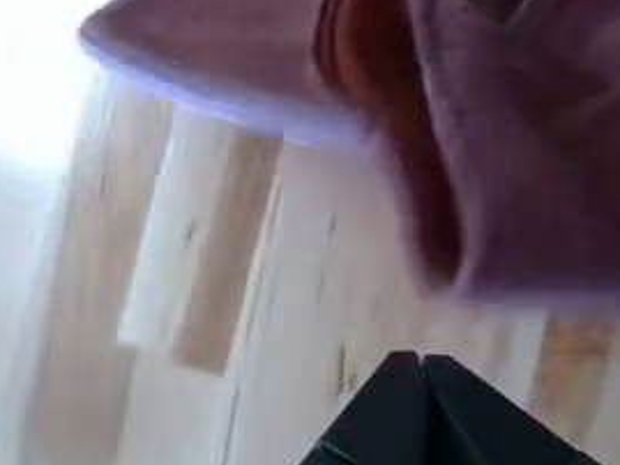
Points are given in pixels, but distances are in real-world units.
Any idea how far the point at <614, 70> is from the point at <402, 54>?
2.1in.

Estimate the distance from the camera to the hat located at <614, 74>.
6.9in.

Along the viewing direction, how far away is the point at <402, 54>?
7.8in.

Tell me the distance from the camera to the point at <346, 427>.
3.1in.

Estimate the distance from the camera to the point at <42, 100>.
11.5in.

